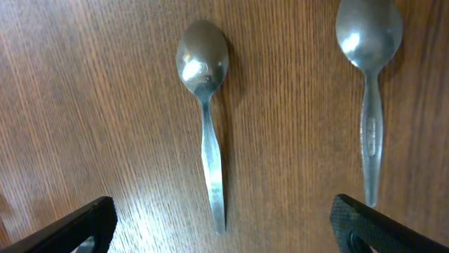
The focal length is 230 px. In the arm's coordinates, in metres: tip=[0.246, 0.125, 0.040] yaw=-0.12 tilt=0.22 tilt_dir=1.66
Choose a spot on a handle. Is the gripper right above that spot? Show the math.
Handle: pixel (372, 124)
Where the gripper would land: (227, 160)
Gap right in the picture ≈ 0.082 m
Gap up in the picture ≈ 0.027 m
Picture right, in the arm's axes = (cos(yaw), sin(yaw)) = (cos(-0.12), sin(-0.12)) = (0.993, -0.120)
Picture up, in the arm's axes = (-sin(yaw), cos(yaw)) = (0.120, 0.993)
Move = gap right · picture right + gap up · picture up = 0.082 · (0.993, -0.120) + 0.027 · (0.120, 0.993) = (0.085, 0.017) m
Goal = tip + move = (0.246, 0.125) + (0.085, 0.017) = (0.331, 0.142) m
Distance to move = √(0.085² + 0.017²) = 0.087 m
Lined up (within 0.02 m)? 0.087 ≥ 0.02, so no
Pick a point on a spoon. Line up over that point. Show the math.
Spoon: pixel (368, 30)
Where the gripper would land: (227, 160)
Gap right in the picture ≈ 0.068 m
Gap up in the picture ≈ 0.075 m
Picture right, in the arm's axes = (cos(yaw), sin(yaw)) = (cos(-0.12), sin(-0.12)) = (0.993, -0.120)
Picture up, in the arm's axes = (-sin(yaw), cos(yaw)) = (0.120, 0.993)
Move = gap right · picture right + gap up · picture up = 0.068 · (0.993, -0.120) + 0.075 · (0.120, 0.993) = (0.077, 0.066) m
Goal = tip + move = (0.246, 0.125) + (0.077, 0.066) = (0.323, 0.191) m
Distance to move = √(0.077² + 0.066²) = 0.101 m
Lined up to begin with (within 0.02 m)? 0.101 ≥ 0.02, so no
